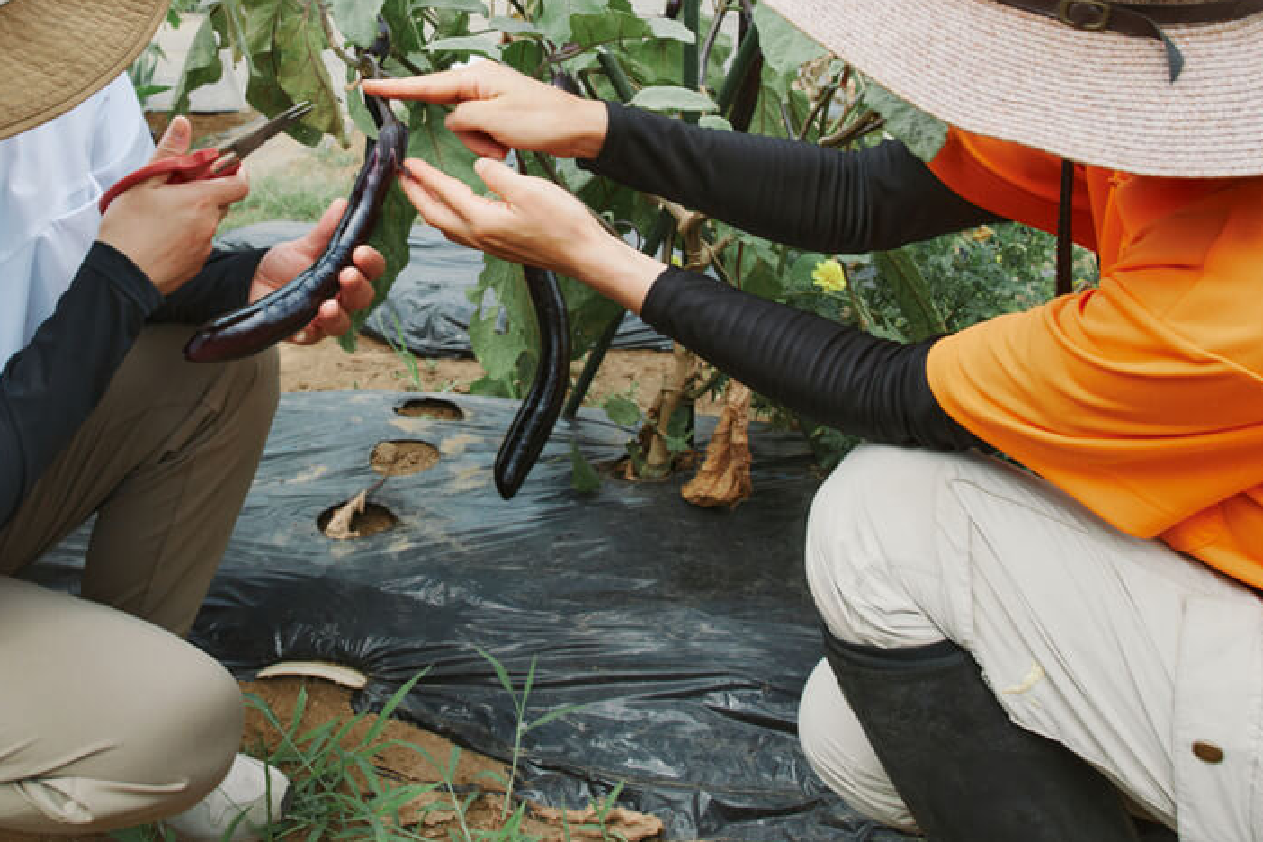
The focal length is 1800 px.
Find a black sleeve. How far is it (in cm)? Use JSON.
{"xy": [787, 182], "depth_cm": 127.1}
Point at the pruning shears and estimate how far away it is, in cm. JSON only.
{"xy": [207, 157], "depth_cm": 123.6}
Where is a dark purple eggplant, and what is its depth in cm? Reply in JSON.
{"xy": [333, 254], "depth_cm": 126.2}
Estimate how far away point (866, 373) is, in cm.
108.9
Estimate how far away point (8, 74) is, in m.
1.014
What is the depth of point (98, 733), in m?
1.112
